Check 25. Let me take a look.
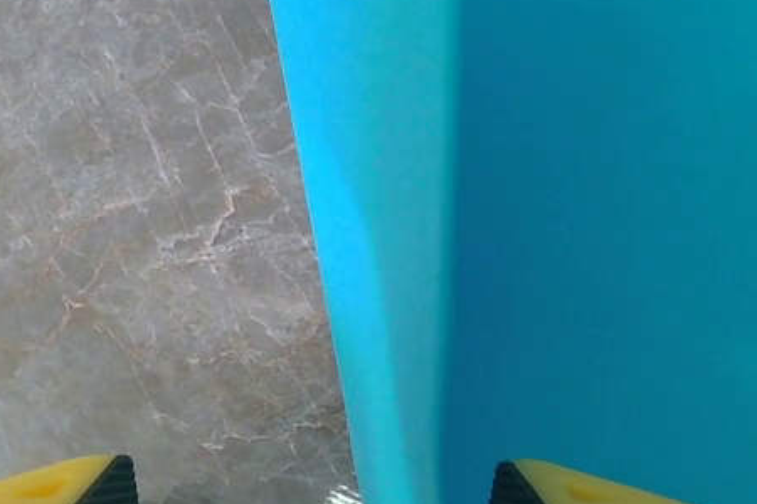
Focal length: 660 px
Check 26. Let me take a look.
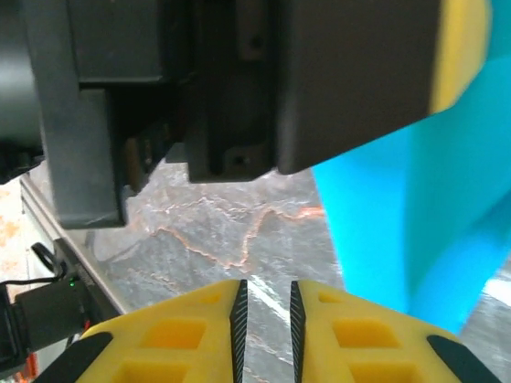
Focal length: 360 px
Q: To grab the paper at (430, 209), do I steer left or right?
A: right
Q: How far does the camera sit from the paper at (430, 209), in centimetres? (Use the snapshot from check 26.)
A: 12.0 centimeters
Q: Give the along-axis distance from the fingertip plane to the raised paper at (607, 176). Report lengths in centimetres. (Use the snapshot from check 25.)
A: 3.3 centimeters
